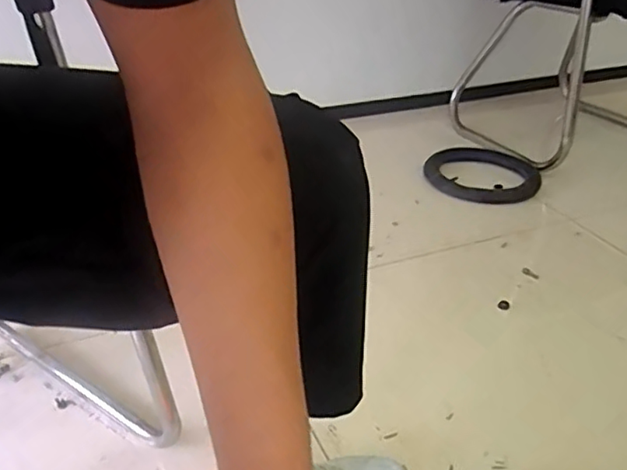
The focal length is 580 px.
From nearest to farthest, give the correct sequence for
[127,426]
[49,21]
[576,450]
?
[49,21] → [127,426] → [576,450]

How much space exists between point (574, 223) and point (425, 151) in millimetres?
451

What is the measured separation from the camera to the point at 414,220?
4.333 feet

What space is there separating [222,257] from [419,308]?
93.0 cm

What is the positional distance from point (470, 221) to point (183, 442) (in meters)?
0.83

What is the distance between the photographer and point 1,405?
2.970 ft

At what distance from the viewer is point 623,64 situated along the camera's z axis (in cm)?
190.2

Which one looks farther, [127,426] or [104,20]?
[127,426]

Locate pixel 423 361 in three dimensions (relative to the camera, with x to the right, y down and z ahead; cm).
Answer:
(20.7, 23.9, 108.1)

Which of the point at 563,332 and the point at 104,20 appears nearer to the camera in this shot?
the point at 104,20

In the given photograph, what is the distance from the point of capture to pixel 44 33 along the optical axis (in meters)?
0.50

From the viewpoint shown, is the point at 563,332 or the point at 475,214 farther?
the point at 475,214

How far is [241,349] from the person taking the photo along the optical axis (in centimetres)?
26.8

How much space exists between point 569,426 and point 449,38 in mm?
1081

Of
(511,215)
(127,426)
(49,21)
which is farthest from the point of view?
(511,215)

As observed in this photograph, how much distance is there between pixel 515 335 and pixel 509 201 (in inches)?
17.32

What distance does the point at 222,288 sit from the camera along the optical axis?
0.28 meters

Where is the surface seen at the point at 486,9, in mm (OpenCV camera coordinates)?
(450, -585, 1544)

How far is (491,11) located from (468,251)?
2.311 ft

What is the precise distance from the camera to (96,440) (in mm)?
806

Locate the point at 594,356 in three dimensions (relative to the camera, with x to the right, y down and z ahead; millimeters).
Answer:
(474, 205, 971)

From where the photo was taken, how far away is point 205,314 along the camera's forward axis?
282 millimetres

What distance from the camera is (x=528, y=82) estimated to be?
1827mm
